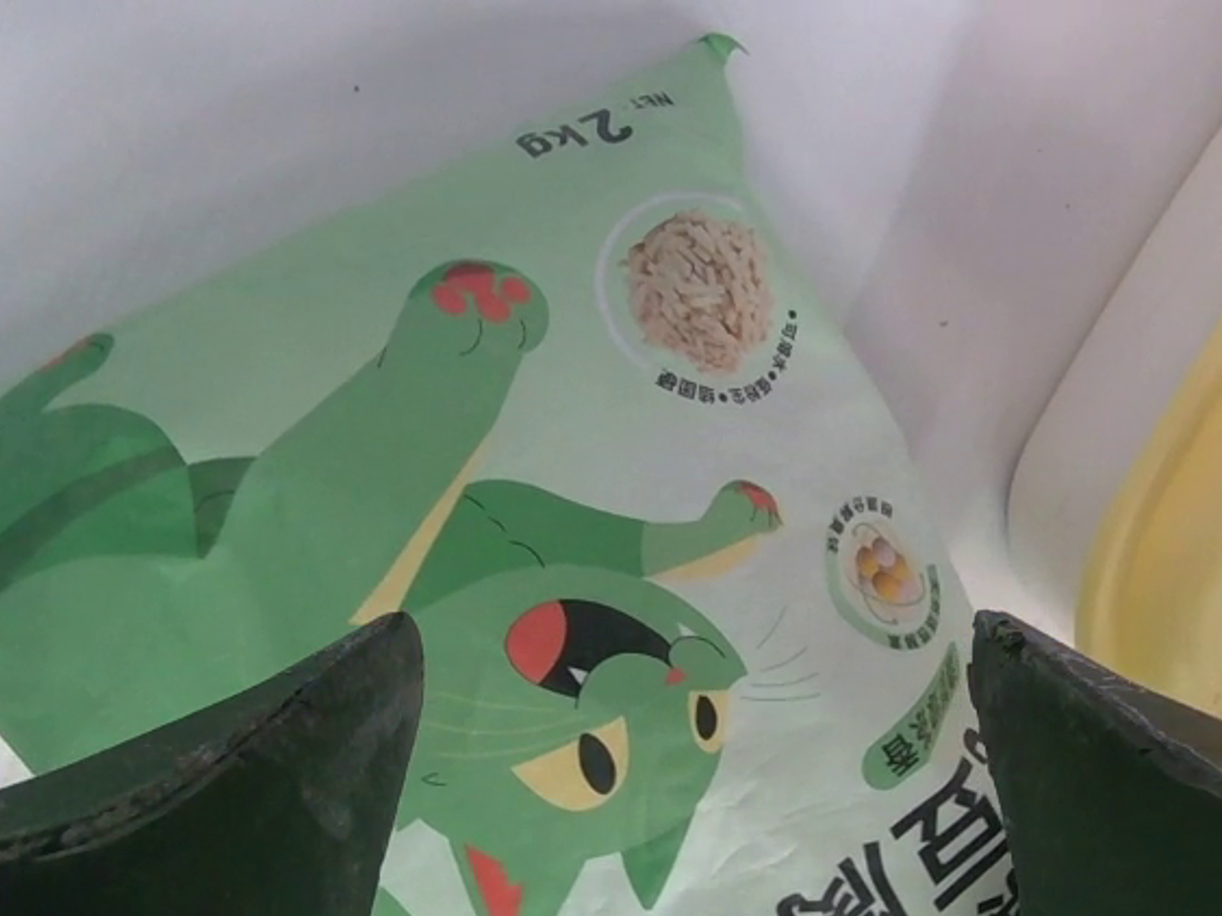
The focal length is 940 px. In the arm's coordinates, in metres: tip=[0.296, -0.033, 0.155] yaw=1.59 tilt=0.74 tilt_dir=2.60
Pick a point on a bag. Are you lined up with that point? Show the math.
Bag: at (504, 417)
Going straight down, the gripper lands at: (575, 540)
Offset right in the image: about -0.011 m
Offset up in the image: about 0.025 m
Image right, in the arm's axes = (cos(yaw), sin(yaw)) = (cos(1.59), sin(1.59)) = (-0.019, 1.000)
Image up, in the arm's axes = (-sin(yaw), cos(yaw)) = (-1.000, -0.019)
Move = offset right * image right + offset up * image up = -0.011 * (-0.019, 1.000) + 0.025 * (-1.000, -0.019) = (-0.025, -0.011) m
Target = tip + move = (0.296, -0.033) + (-0.025, -0.011) = (0.271, -0.044) m
Distance to move = sqrt((-0.025)^2 + (-0.011)^2) = 0.027 m
Lined up (within 0.02 m)? 0.027 >= 0.02, so no
